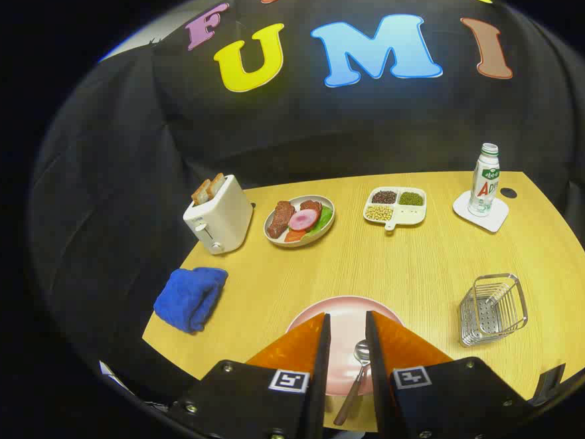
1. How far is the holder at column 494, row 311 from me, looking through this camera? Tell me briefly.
Roughly 20 centimeters.
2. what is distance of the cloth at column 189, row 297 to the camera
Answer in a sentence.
It's 40 centimeters away.
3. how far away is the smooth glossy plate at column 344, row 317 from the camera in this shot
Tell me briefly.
32 centimeters or so.
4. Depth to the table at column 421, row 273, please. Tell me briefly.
Estimated at 34 centimeters.
